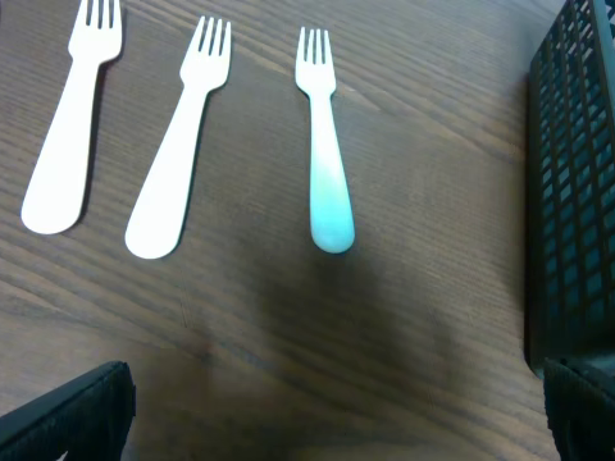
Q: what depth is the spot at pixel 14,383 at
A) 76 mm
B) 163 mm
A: B
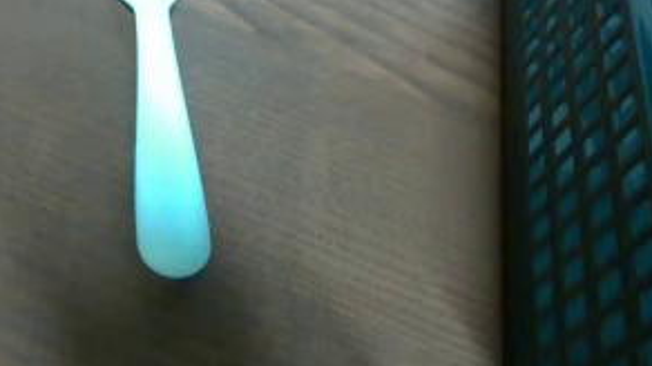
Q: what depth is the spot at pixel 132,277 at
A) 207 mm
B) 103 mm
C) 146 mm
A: A
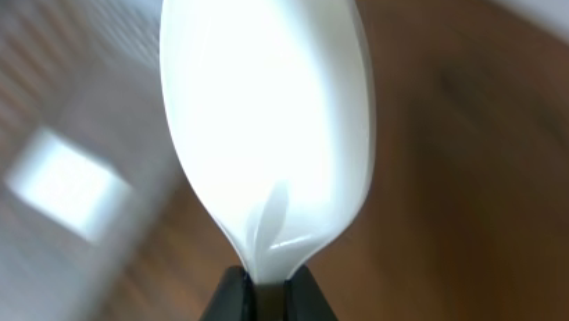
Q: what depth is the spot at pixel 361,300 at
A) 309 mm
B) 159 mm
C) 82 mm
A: A
